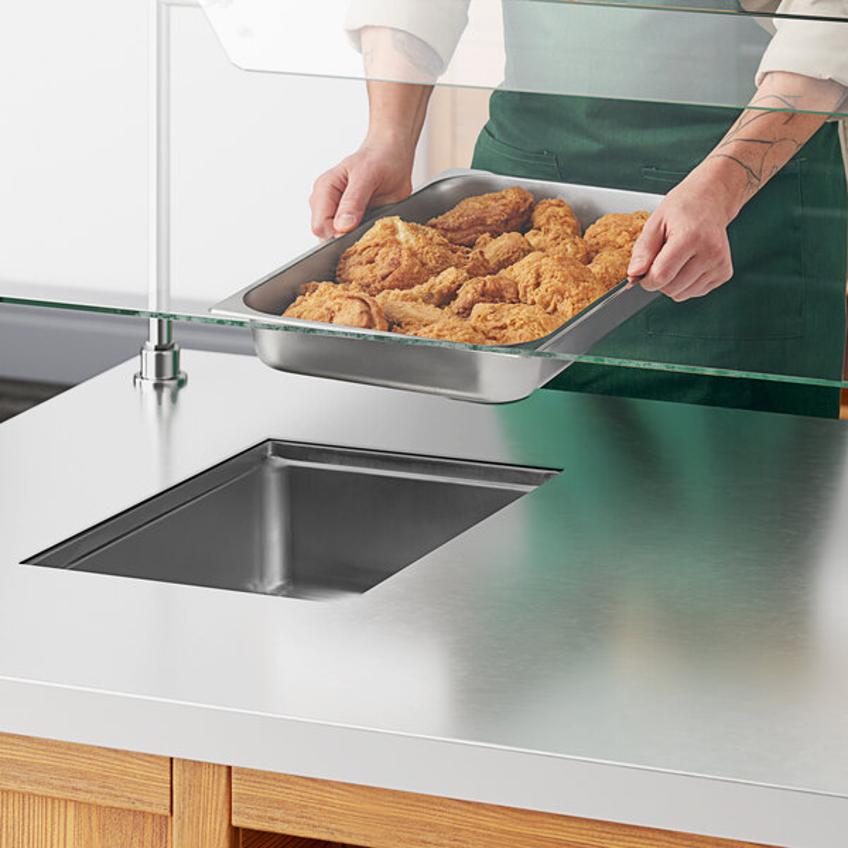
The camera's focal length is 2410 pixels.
Q1. what depth is the metal well basin at
Measure in cm.
A1. Close to 260 centimetres.

Q2. From the camera, how far is the piece of fried chicken near (397, 256) (cm)?
A2. Looks like 211 centimetres.

Q3. Please compute the straight-line distance between the stainless steel tray near (421, 352) and pixel (635, 252). Measure in cm.
A3. 31 centimetres or so.

Q4. Which one's nearer, pixel (526, 722) or the stainless steel tray near (421, 352)?
A4. Pixel (526, 722) is closest.

